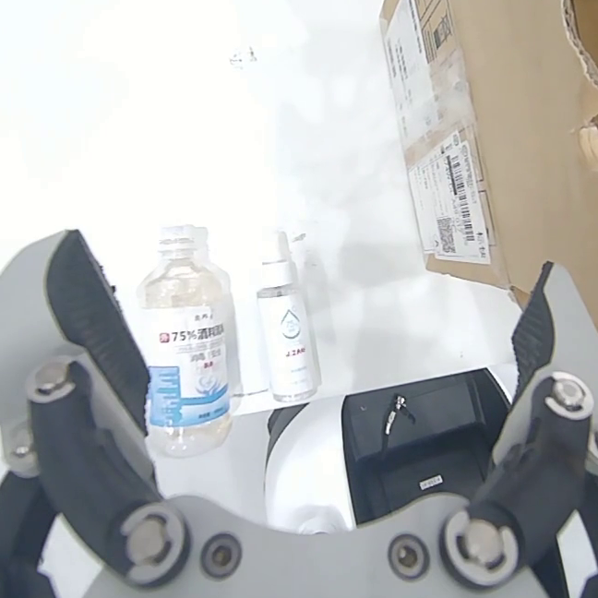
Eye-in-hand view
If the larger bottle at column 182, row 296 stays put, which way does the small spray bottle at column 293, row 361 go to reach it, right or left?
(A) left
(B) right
(A)
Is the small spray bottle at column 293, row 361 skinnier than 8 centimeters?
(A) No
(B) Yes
(B)
